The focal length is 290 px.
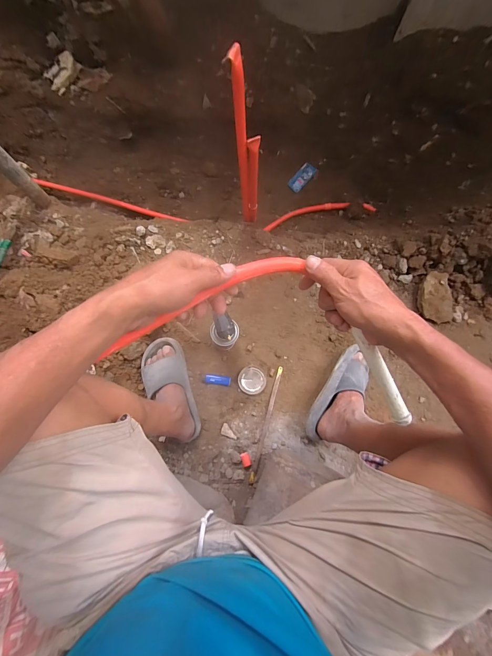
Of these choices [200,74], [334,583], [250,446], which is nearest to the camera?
[334,583]

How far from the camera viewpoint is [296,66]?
1.041 m

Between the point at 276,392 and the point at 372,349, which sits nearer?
the point at 372,349

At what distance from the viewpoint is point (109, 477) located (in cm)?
37.6

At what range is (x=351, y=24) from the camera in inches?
37.27

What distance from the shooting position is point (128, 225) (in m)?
0.884

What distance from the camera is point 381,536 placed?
1.110ft

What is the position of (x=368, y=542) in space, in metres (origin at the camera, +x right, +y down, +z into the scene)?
(0.145, 0.255, 0.348)

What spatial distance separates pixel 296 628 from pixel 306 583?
138mm

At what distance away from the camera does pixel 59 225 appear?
2.935ft

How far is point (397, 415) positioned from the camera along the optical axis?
1.269 ft

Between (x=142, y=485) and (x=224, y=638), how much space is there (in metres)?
0.209

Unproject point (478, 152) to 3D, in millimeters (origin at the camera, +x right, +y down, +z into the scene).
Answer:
(727, -549, 917)

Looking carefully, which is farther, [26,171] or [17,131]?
[17,131]

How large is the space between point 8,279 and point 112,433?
57.7 centimetres

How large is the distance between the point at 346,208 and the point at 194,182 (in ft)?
1.978

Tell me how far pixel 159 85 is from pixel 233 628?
4.698ft

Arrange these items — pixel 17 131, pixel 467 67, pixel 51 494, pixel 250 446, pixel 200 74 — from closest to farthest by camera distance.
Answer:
1. pixel 51 494
2. pixel 250 446
3. pixel 467 67
4. pixel 200 74
5. pixel 17 131

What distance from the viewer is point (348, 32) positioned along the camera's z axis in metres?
0.957

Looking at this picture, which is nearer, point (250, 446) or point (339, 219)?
point (250, 446)

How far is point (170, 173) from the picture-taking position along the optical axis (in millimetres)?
1180

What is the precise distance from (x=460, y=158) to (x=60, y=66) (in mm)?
1470

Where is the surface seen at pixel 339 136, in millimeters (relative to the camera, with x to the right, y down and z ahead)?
(348, -708, 1086)
